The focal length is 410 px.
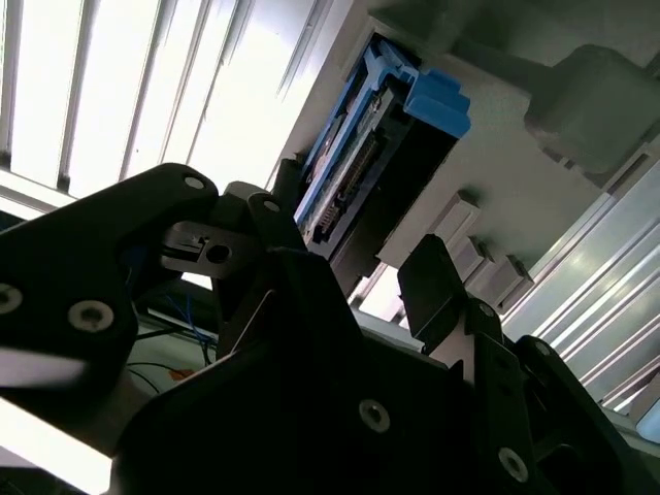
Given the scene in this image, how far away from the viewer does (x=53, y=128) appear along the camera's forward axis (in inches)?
10.61

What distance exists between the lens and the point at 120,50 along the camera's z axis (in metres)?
0.243

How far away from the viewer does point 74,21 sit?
9.27 inches

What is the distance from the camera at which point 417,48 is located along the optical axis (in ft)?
0.765

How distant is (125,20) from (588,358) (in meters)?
0.446

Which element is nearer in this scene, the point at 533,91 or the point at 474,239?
the point at 533,91

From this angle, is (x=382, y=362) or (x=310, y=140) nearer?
(x=382, y=362)

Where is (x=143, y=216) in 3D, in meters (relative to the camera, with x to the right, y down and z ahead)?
(-0.039, -0.006, 0.086)

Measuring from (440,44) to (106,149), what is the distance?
0.741 ft

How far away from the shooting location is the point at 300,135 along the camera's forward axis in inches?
10.31

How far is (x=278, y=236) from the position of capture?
0.104 meters

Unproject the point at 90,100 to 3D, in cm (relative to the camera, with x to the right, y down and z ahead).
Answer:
(-15.3, -9.3, 26.0)

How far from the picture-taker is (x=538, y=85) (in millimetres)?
129

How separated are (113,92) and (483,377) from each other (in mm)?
271

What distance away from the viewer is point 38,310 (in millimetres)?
59

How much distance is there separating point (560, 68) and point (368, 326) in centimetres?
26.6

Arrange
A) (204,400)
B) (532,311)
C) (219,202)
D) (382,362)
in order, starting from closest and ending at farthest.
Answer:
(204,400) < (382,362) < (219,202) < (532,311)

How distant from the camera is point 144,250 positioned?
0.090m

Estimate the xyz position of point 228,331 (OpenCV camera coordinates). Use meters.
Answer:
(-0.025, 0.022, 0.102)

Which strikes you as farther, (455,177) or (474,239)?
(474,239)

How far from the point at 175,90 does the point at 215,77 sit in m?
0.027

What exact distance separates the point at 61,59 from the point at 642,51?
343 millimetres

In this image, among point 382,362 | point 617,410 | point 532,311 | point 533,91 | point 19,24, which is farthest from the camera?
point 617,410
